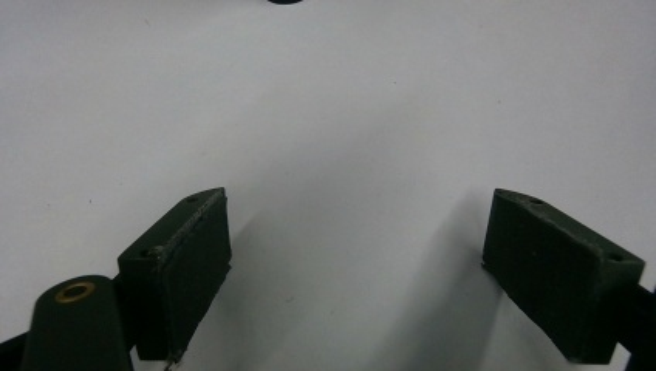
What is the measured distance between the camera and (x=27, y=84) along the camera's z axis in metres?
0.14

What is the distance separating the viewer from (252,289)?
10.3cm

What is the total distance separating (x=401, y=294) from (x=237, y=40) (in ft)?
0.42

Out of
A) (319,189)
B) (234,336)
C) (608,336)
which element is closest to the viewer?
(608,336)

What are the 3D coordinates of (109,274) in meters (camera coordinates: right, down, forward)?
(-0.067, 0.027, 0.102)

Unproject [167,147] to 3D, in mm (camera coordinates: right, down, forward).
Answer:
(-61, -14, 127)

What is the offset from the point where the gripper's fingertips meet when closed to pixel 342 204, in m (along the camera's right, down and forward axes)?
(-0.005, -0.001, 0.002)

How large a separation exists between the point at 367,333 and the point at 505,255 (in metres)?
0.04

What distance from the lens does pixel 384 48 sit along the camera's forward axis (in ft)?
0.49

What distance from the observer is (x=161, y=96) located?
0.14m

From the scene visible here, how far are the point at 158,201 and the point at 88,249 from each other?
2.6cm

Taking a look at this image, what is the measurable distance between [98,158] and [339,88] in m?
0.10

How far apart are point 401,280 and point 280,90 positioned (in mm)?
88

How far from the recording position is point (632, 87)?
0.14 meters

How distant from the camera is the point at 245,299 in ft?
0.34

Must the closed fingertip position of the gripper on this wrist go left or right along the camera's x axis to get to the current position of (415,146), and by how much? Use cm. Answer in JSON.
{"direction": "right", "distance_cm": 2.3}

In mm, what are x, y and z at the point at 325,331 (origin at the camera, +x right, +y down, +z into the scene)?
(-1, 43, 98)

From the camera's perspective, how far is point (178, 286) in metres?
0.06

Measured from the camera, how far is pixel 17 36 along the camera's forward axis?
155 mm

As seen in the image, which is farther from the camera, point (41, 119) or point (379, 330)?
point (41, 119)

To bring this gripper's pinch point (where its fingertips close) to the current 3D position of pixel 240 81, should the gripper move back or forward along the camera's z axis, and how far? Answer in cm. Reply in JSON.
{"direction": "forward", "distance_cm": 2.8}

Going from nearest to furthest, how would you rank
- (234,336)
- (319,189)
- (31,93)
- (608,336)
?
(608,336)
(234,336)
(319,189)
(31,93)

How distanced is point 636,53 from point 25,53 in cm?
27.1

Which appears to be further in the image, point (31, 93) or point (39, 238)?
point (31, 93)

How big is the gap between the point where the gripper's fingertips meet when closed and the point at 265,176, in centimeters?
3.5

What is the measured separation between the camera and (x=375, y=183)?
0.12 m

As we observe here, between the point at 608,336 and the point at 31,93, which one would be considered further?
the point at 31,93
